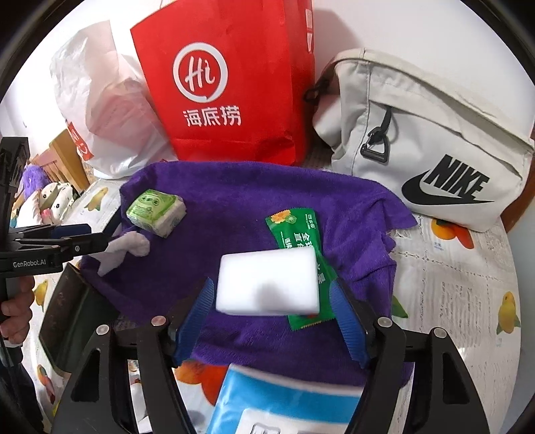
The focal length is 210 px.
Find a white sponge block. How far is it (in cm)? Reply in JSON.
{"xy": [268, 282], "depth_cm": 14.9}
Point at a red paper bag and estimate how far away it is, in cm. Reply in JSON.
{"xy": [229, 69], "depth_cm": 17.7}
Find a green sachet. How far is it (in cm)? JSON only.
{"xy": [294, 228], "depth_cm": 20.8}
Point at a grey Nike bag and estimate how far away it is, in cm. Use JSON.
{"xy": [398, 125], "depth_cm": 16.6}
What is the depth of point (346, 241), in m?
0.19
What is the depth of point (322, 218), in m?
0.22
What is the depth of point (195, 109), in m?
0.23
